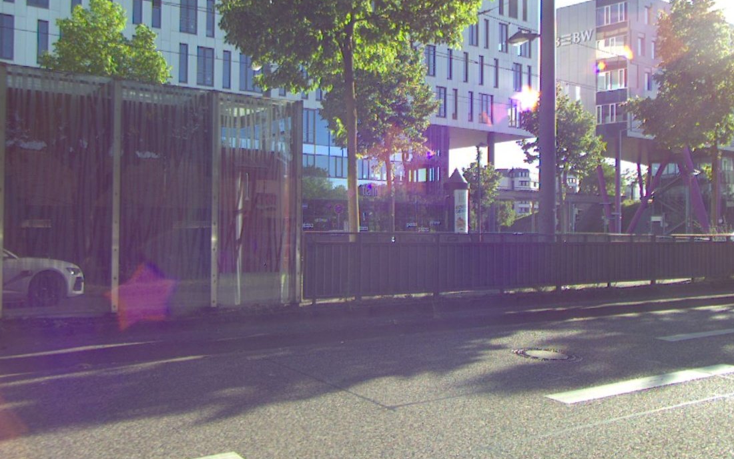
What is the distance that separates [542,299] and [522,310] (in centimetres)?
119

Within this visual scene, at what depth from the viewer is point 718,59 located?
50.1 ft

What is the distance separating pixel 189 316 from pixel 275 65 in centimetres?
426

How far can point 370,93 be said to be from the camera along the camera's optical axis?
2290cm

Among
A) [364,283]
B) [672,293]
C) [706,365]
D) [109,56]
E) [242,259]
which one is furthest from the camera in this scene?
[109,56]

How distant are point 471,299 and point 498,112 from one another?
187ft

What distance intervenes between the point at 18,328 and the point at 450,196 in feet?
123

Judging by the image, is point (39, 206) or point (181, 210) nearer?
point (39, 206)

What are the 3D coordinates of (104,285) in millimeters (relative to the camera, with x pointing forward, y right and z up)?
(7251, -2996, -621)

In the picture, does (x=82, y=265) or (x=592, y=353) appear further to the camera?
(x=592, y=353)

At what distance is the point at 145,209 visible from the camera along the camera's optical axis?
751 centimetres

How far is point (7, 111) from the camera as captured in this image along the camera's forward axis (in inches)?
259

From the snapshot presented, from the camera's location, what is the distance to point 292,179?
852 centimetres

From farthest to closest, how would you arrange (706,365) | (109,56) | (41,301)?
(109,56) > (706,365) > (41,301)

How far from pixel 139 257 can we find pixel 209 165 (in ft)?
4.42

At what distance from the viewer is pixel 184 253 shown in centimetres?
782

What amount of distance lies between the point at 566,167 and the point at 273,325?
25.4 metres

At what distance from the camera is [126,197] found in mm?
7386

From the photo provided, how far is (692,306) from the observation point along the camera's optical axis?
12439mm

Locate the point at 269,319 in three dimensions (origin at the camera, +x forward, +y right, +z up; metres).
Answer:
(8.20, -1.23, -1.08)

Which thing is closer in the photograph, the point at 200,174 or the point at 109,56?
the point at 200,174

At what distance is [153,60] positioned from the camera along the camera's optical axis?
1730 cm

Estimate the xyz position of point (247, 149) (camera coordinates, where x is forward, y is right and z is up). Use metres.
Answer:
(8.33, -1.55, 1.00)
